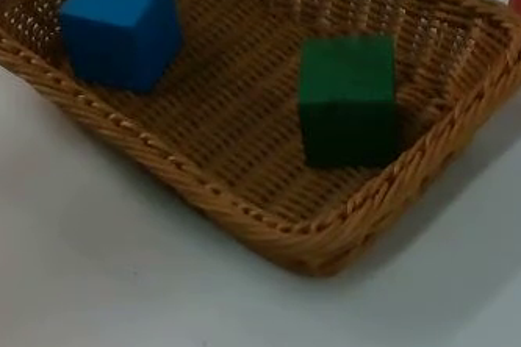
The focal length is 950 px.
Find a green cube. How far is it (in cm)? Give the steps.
Position in the image: (348, 99)
Endpoints: (342, 36), (354, 168)
Span in the image = √((354 − 342)² + (168 − 36)²) = 133 px
Physical span ≈ 7.0 cm
Distance = focal length × physical span / span in the image = 950 × 7.0 / 133 = 50.0 cm
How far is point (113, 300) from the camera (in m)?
0.48
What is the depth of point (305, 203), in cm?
49.4
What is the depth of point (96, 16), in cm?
53.0
